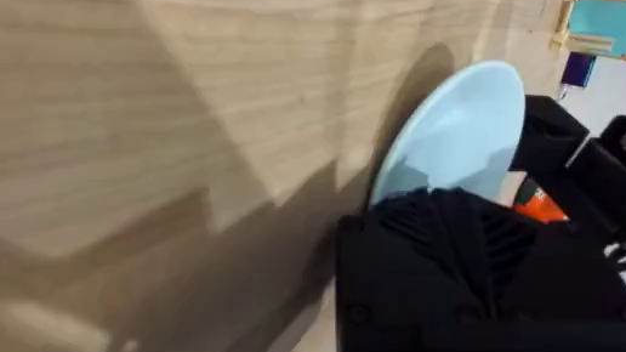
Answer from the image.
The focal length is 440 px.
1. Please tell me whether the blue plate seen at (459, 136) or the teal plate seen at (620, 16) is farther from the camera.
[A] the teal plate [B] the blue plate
A
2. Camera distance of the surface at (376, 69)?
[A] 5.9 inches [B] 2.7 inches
A
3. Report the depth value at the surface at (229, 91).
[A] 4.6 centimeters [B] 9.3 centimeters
B
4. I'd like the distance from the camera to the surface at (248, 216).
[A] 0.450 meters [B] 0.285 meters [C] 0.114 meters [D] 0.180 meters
C
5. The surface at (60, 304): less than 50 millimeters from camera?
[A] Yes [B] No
B
